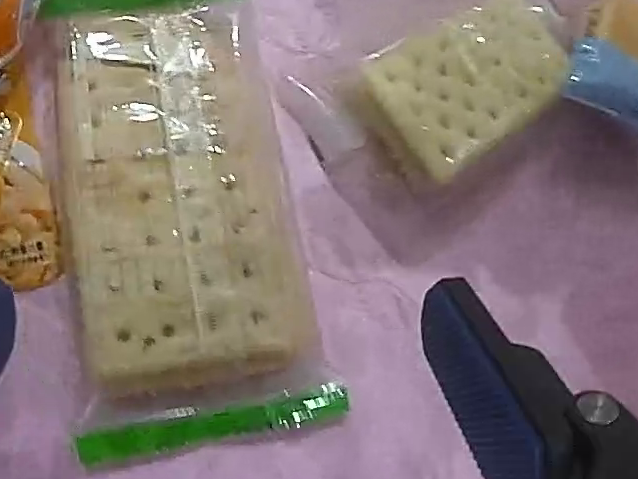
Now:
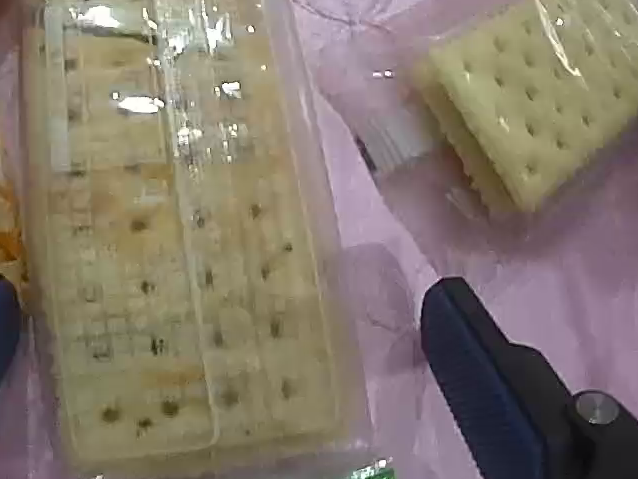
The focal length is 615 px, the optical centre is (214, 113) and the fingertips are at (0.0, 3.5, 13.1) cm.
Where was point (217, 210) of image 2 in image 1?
[200, 185]
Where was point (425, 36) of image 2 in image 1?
[361, 57]
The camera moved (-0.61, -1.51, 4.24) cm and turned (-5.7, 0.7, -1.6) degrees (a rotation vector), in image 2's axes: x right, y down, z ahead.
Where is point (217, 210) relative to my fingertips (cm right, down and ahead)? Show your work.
In image 1: (200, 185)
Lens distortion: small
Without the rotation = (200, 185) rotated by (5.7, -0.7, 1.6) degrees = (191, 123)
Shift in y = 123 - 210 = -87 px
Pixels from centre = 123 - 113 = 10 px
Depth = (focal length * move down - pixels from centre * move ahead) / shift = (615 * (-1.51) - 10 * 4.24) / (-87) = (-928.65 - 42.4) / (-87) = -971.05 / (-87) = 11.2 cm
Right of the camera = (x - centre x) * depth / focal length = (217 - 214) * 11.2 / 615 = 0.1 cm
Down from the camera = (y - centre y) * depth / focal length = (210 - 113) * 11.2 / 615 = 1.8 cm
Offset = (right, down, depth) - fingertips = (0.1, 1.8, 11.2) - (0.0, 3.5, 13.1) = (0.1, -1.7, -1.9) cm
Is that point where the fingertips would close? no
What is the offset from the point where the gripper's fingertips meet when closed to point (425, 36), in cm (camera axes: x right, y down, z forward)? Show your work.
In image 1: (361, 57)
Lens distortion: too large to triangulate
Estimated depth ~ 13.9 cm
Right of the camera ~ 5.0 cm
Down from the camera ~ -1.8 cm
Offset = (right, down, depth) - fingertips = (5.0, -1.8, 13.9) - (0.0, 3.5, 13.1) = (5.0, -5.3, 0.8) cm
Is that point where the fingertips would close? no
